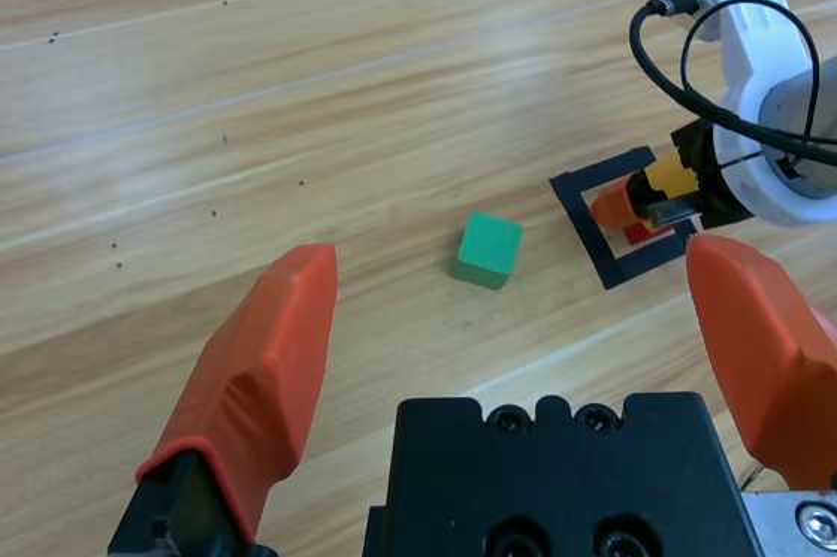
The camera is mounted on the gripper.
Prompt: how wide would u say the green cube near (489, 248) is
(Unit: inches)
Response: My estimate is 1.7 inches.

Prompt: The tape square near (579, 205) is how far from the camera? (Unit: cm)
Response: Roughly 49.0 centimeters from the viewpoint.

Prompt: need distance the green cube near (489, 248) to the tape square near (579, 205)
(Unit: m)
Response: Looks like 0.109 meters.

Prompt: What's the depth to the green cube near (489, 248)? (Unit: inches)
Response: Looks like 16.5 inches.

